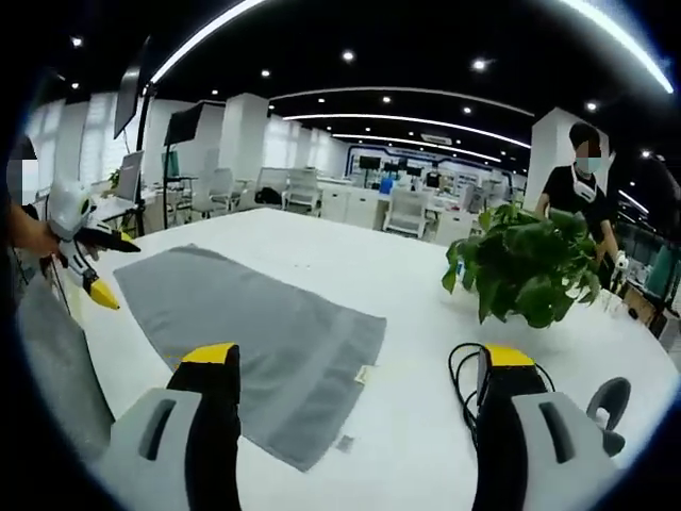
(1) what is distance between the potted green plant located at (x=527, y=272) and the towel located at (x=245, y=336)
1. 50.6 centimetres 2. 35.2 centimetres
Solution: 1
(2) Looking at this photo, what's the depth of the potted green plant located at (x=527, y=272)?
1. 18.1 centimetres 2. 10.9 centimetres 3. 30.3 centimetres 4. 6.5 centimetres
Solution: 3
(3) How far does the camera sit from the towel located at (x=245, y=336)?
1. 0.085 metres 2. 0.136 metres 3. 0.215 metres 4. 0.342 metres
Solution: 4
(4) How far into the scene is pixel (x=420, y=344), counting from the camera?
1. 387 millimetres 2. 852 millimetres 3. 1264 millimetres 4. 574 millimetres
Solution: 1
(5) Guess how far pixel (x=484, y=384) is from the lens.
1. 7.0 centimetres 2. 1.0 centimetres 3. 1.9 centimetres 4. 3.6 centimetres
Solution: 1
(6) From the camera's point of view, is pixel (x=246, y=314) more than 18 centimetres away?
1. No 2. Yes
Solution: 2
